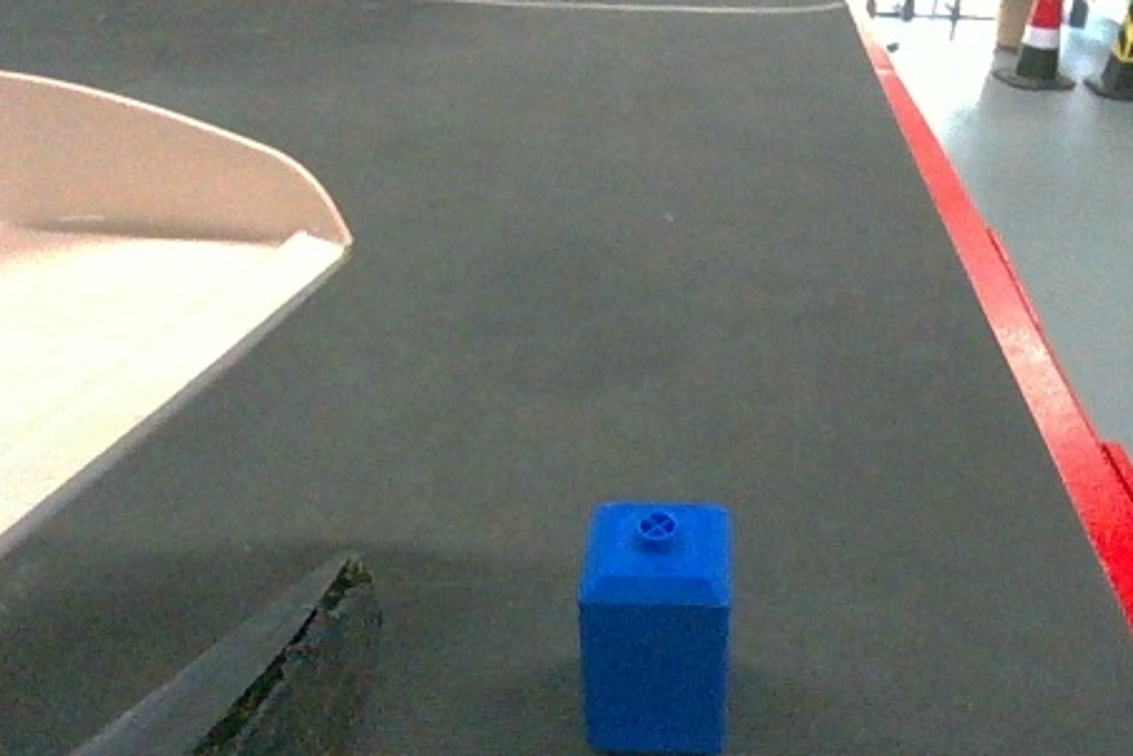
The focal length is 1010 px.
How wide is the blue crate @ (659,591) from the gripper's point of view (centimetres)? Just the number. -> 4
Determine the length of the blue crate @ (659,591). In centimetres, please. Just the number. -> 8
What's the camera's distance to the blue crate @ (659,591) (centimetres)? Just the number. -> 30
